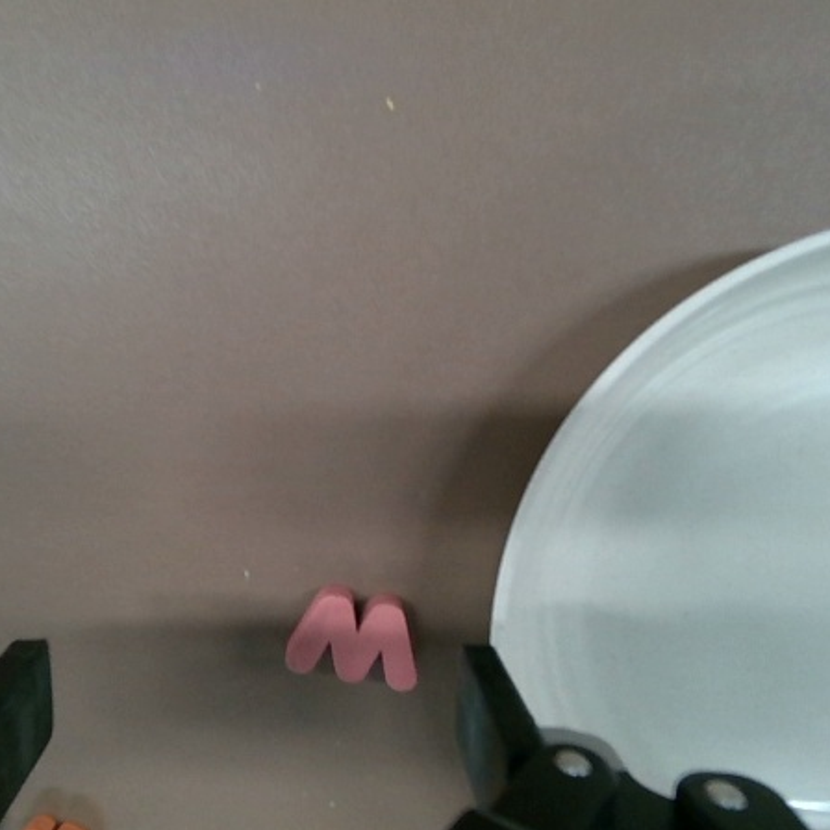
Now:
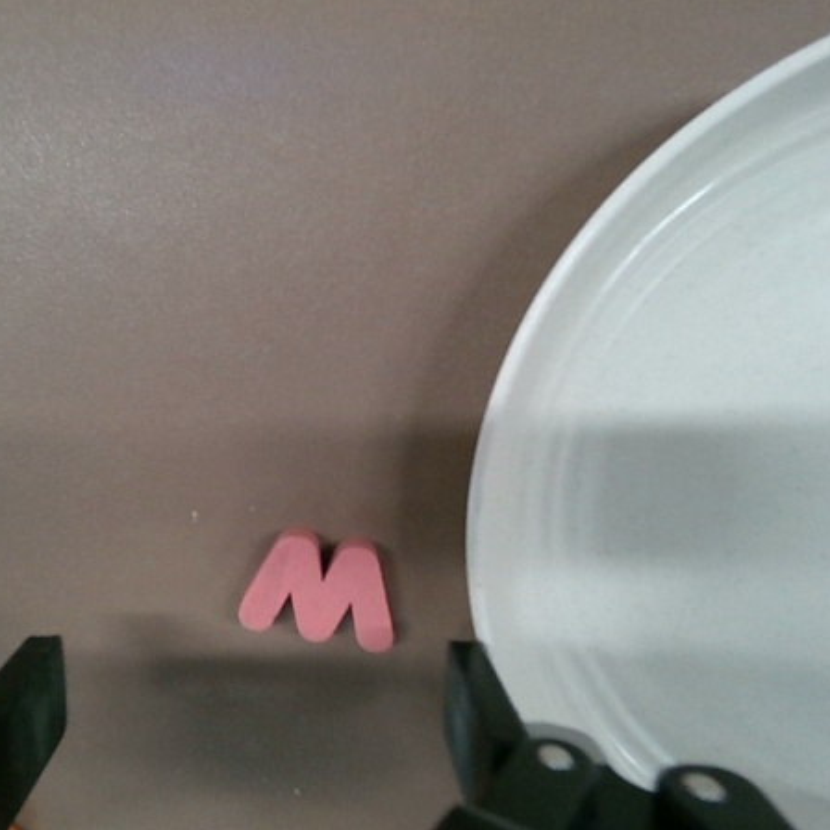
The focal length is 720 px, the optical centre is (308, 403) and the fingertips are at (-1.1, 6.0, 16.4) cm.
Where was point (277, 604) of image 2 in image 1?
[318, 651]
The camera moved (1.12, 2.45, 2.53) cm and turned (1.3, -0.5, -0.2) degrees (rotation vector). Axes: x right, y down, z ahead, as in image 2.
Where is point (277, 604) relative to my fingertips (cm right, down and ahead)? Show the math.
Match in image 1: (318, 651)
Lens distortion: small
With the camera's turn undone = (318, 651) rotated by (-1.3, 0.5, 0.2) degrees = (323, 670)
Parallax in y = 670 - 604 = 66 px
Pixels from centre = 670 - 403 = 267 px
Depth = (focal length * move down - pixels from centre * move ahead) / parallax = (720 * 2.45 - 267 * 2.53) / 66 = (1764 - 675.51) / 66 = 1088.49 / 66 = 16.5 cm
Right of the camera = (x - centre x) * depth / focal length = (277 - 308) * 16.5 / 720 = -0.7 cm
Down from the camera = (y - centre y) * depth / focal length = (604 - 403) * 16.5 / 720 = 4.6 cm
Offset = (right, down, depth) - fingertips = (-0.7, 4.6, 16.5) - (-1.1, 6.0, 16.4) = (0.4, -1.4, 0.1) cm
Between the fingers? maybe
